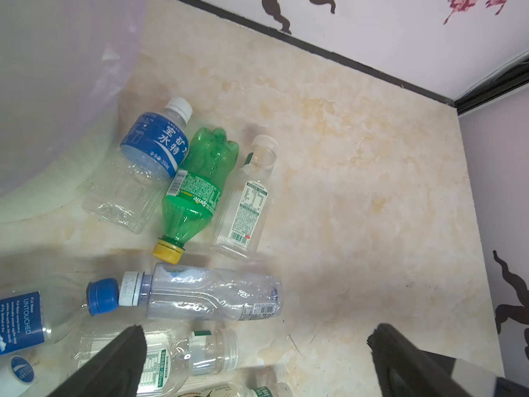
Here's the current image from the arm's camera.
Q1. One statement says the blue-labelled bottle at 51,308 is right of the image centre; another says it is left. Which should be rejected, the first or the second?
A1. The first.

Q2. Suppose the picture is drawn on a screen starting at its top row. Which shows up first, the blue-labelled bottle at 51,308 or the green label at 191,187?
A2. The green label.

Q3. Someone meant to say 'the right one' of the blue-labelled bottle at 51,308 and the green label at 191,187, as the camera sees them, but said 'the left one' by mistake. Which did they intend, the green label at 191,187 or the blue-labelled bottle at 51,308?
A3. The green label.

